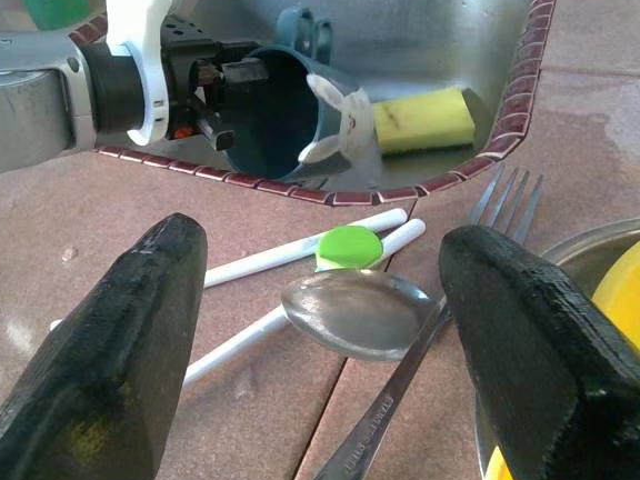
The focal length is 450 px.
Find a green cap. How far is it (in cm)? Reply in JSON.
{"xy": [349, 247], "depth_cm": 17.7}
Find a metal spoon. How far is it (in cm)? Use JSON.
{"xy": [357, 312], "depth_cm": 15.4}
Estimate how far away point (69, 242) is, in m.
0.225
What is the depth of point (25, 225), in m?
0.242
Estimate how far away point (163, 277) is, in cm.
7.4
